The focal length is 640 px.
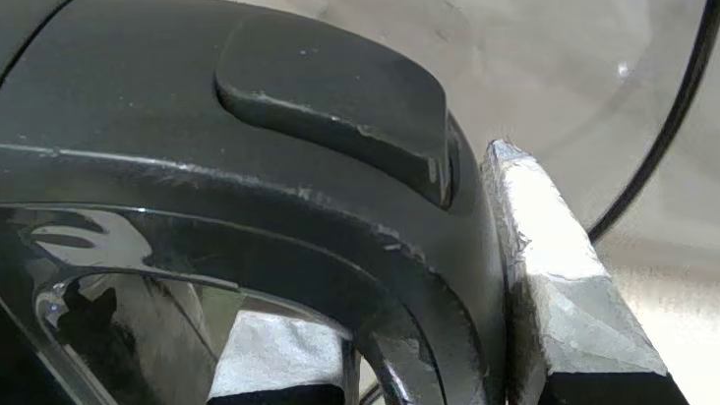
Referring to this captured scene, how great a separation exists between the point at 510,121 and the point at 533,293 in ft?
0.779

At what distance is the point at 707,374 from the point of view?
36.9cm

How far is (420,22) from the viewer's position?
0.937ft

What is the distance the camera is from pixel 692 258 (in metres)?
0.359

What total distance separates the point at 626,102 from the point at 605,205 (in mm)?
70

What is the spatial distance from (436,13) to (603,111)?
9.2cm

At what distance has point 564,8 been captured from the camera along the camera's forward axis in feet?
0.875

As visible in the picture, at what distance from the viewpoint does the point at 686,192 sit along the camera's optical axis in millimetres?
325

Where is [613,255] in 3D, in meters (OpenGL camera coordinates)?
(0.148, -0.030, -0.373)

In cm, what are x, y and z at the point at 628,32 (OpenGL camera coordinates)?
(11.3, 7.2, -26.9)

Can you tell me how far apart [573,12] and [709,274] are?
193mm

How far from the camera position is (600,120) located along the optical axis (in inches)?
11.96

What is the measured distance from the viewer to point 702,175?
1.035 ft

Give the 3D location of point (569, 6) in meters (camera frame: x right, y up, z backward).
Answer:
(0.087, 0.082, -0.265)

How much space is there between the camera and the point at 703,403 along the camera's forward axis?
0.357m

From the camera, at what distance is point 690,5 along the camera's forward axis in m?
0.254

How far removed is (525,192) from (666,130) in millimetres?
228

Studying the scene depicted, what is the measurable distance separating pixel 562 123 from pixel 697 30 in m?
0.072
